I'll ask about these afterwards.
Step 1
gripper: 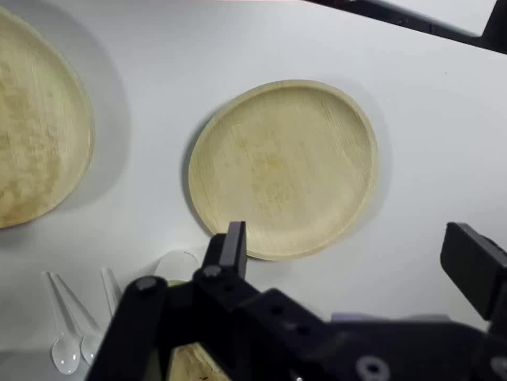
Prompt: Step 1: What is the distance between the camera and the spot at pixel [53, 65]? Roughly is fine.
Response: Around 403mm.

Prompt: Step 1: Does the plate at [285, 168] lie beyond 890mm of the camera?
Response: No.

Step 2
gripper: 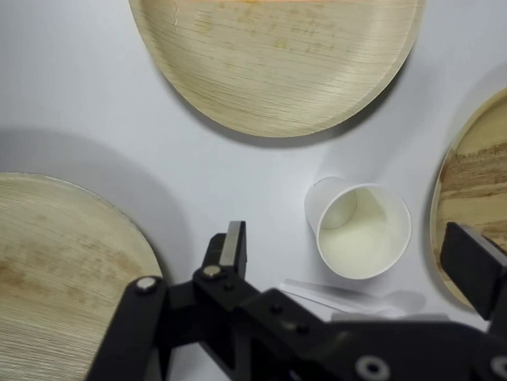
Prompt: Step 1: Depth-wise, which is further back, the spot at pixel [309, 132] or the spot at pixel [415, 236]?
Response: The spot at pixel [415, 236].

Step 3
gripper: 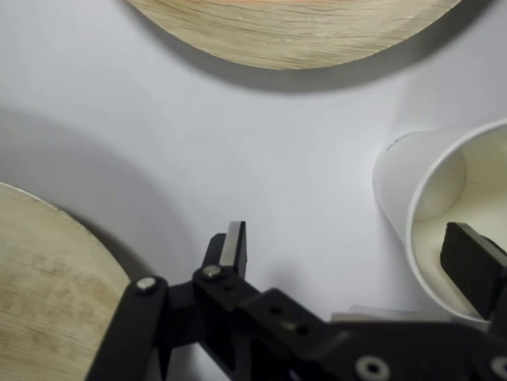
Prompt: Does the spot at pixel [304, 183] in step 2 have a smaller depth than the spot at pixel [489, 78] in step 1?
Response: Yes.

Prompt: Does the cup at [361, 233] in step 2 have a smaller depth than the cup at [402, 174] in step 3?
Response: No.

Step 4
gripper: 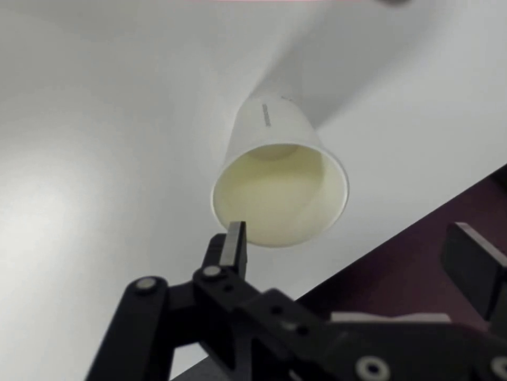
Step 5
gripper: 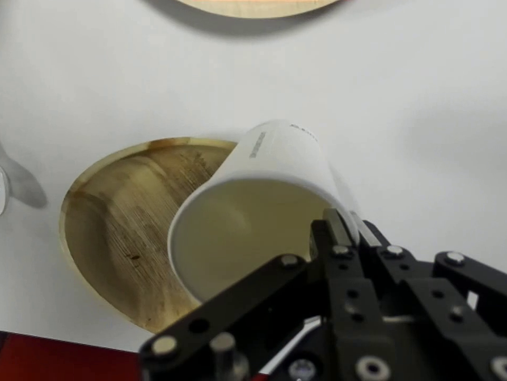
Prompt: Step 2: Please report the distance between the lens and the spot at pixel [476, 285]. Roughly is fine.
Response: Around 130mm.

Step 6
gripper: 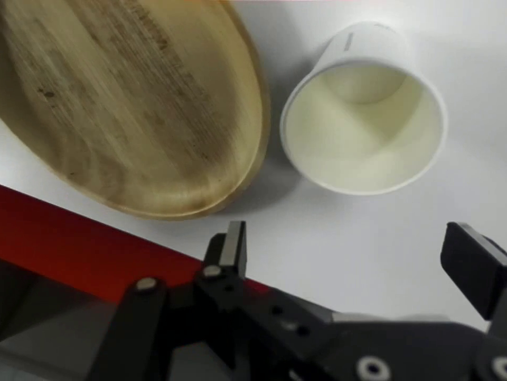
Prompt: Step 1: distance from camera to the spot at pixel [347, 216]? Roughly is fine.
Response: Around 510mm.

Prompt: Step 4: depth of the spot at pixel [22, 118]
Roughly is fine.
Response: Around 268mm.

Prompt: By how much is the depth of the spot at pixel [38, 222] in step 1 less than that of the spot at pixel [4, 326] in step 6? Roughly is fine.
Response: 887mm.

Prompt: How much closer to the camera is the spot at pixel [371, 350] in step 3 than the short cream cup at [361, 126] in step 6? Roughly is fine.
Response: 175mm.

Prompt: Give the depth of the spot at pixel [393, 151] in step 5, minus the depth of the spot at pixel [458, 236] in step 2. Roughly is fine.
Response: 163mm.

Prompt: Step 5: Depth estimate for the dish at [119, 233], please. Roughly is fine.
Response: Around 372mm.

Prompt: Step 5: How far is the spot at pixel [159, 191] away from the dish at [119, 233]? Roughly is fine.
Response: Around 71mm.

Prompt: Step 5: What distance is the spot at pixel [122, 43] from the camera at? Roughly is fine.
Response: Around 277mm.

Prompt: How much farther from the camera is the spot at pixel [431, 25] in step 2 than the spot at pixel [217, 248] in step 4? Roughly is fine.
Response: 199mm.

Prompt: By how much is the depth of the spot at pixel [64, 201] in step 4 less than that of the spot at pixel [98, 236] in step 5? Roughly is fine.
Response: 57mm.

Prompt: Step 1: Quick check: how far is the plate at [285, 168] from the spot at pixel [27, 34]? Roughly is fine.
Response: Around 322mm.

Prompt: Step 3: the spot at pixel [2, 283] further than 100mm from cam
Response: Yes.

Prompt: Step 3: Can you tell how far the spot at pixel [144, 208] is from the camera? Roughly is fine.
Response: Around 225mm.

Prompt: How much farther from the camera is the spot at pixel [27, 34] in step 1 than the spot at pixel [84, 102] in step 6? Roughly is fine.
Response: 59mm.

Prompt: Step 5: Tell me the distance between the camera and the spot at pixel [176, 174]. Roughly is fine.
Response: Around 329mm.

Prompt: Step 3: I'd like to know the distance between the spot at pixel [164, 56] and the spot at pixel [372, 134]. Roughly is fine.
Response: Around 127mm.

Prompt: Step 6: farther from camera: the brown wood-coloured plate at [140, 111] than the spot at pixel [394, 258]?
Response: No.

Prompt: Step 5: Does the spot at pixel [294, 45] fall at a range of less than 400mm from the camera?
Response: Yes.

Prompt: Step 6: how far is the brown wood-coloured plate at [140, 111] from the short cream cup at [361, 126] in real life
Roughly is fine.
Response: Around 186mm.

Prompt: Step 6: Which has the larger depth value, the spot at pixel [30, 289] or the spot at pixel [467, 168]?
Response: The spot at pixel [30, 289].

